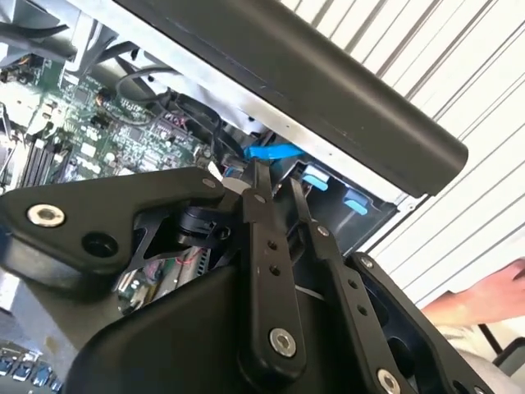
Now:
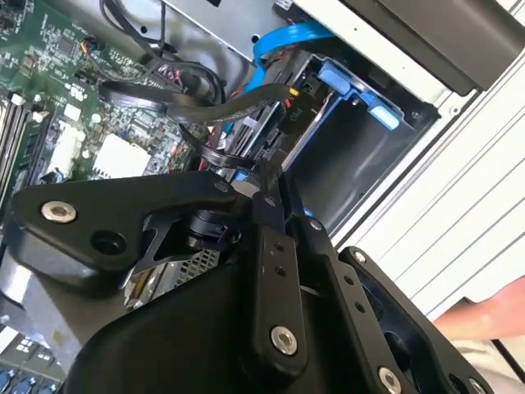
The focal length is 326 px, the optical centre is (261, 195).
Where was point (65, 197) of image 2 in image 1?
on the gripper
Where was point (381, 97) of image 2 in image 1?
[354, 190]
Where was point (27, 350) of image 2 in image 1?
hidden
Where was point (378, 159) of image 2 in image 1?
[354, 224]
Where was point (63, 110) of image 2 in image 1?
[80, 148]
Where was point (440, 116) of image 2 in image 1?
[398, 211]
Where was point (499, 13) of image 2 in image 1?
[444, 141]
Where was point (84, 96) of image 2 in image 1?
[99, 137]
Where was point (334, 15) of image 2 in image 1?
[313, 145]
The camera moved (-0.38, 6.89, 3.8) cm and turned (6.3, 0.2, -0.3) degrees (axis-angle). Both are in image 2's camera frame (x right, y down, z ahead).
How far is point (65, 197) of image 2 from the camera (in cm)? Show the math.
In image 1: it moves with the camera, so can't triangulate
Estimated depth ~ 7.6 cm
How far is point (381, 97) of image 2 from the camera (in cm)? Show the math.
In image 1: (354, 190)
Lens distortion: small
Corrected for the turn = (354, 190) rotated by (-6.3, -0.2, 0.3) degrees = (353, 226)
Disparity in y = 226 - 97 = 129 px
Pixels from centre = 226 - 195 = 31 px
Depth = (focal length * move down - pixels from centre * move ahead) / disparity = (326 * 6.89 - 31 * 3.8) / 129 = (2246.14 - 117.8) / 129 = 2128.34 / 129 = 16.5 cm
